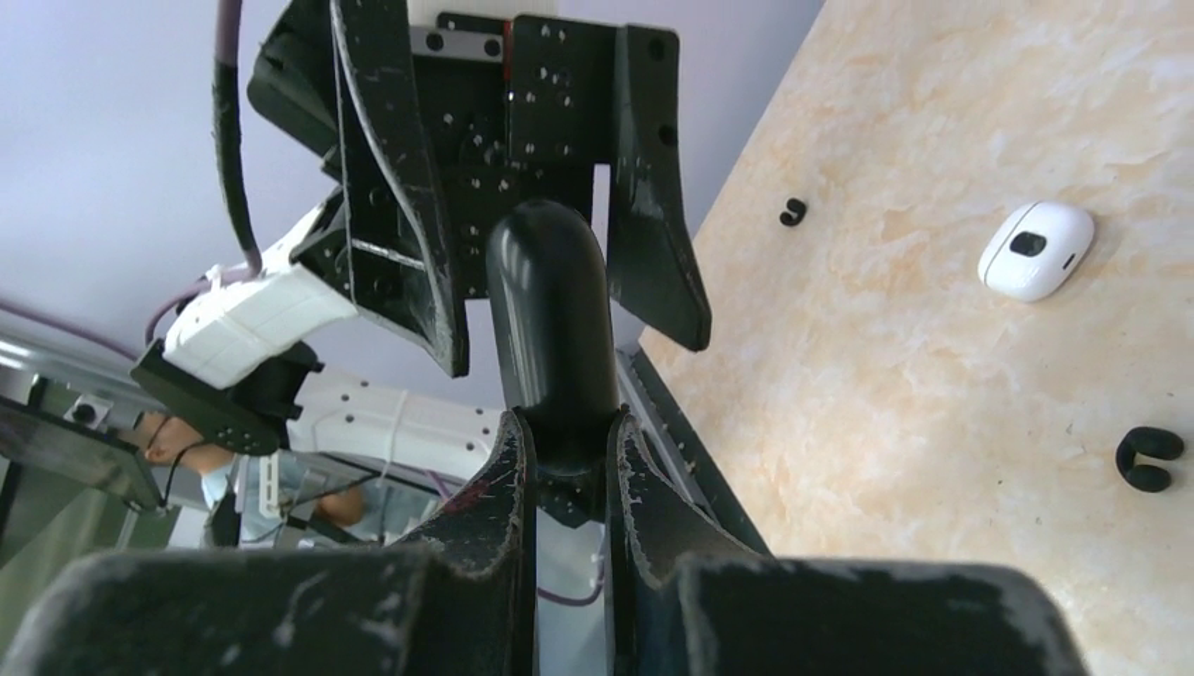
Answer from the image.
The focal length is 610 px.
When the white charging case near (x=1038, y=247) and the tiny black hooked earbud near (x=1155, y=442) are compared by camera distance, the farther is the white charging case.
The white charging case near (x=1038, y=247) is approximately 4.2 cm in width.
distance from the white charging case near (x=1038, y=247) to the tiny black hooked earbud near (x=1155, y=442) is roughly 11.2 cm
